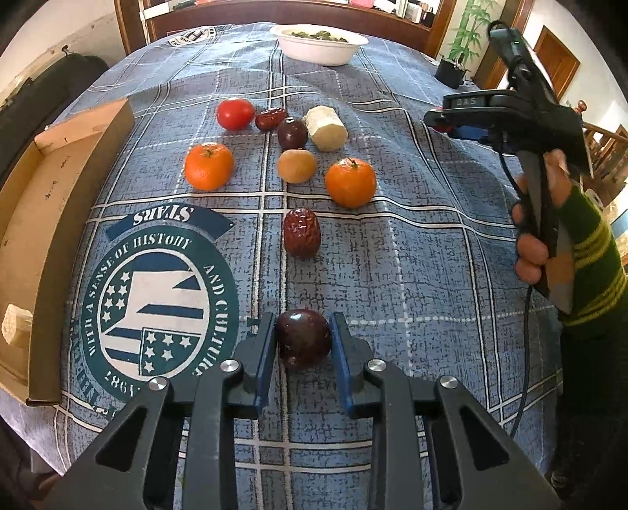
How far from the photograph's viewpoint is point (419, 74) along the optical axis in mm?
329

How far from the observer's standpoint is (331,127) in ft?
0.551

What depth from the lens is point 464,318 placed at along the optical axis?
0.443ft

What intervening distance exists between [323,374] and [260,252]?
80mm

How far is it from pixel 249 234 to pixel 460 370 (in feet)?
0.521

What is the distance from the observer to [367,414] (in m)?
0.066

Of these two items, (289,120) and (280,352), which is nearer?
(280,352)

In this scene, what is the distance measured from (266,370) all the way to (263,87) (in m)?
0.278

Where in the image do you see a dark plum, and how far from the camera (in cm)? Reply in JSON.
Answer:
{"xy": [303, 342], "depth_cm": 10.6}

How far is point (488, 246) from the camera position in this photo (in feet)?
0.529

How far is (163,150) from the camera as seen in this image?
18.1cm

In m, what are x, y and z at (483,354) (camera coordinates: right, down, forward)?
(0.127, 0.068, 0.123)

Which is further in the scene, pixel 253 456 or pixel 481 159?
pixel 481 159

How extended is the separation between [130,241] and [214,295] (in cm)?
7.9

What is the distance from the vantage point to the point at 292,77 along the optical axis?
25.2 cm

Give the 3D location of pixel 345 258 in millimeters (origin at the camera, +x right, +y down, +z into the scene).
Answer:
(27, 1, 148)

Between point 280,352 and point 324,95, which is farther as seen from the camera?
point 324,95

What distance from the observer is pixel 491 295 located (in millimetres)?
141

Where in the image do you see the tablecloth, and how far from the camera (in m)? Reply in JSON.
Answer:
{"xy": [412, 251], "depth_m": 0.146}
